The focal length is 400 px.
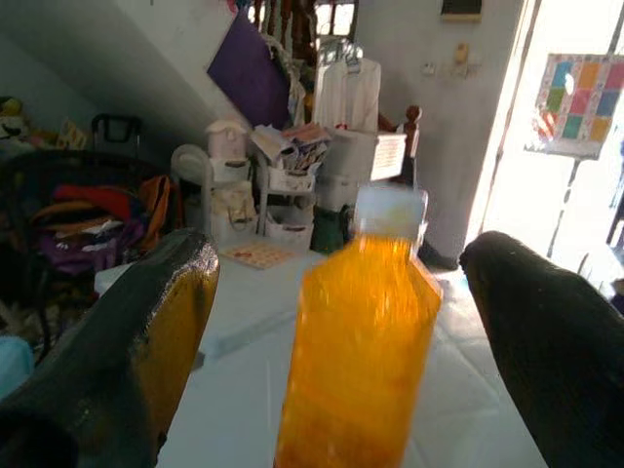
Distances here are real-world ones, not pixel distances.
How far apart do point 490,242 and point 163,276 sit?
7.2cm

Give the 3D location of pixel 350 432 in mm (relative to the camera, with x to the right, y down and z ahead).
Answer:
(12, 66, 128)

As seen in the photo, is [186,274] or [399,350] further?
[399,350]

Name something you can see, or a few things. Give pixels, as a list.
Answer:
- bottle (360, 323)

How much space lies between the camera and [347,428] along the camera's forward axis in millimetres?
128

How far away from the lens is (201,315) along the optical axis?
8.7 cm

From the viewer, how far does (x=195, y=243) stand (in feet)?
0.30

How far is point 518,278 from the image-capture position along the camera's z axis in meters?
0.08

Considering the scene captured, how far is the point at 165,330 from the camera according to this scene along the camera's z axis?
68 mm

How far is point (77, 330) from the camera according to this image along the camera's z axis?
0.06m

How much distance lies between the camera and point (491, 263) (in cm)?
8.9

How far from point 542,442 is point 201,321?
7.1 cm

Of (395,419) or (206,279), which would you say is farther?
(395,419)

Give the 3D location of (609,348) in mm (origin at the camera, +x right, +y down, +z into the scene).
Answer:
(46, 18, 61)

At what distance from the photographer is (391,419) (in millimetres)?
128

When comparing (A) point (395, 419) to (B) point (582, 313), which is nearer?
(B) point (582, 313)

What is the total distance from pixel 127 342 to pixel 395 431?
0.10m
